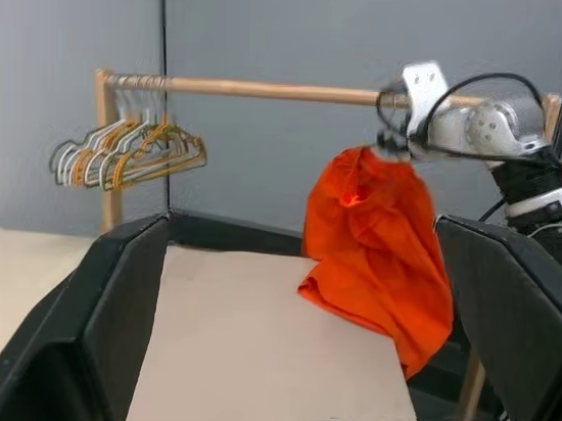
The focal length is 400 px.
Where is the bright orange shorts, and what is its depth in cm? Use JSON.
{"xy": [377, 248], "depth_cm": 60.8}
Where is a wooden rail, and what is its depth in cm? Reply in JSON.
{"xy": [265, 90], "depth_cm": 66.1}
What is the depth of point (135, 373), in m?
0.08
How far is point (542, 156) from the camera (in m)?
0.39
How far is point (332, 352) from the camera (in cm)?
49.6
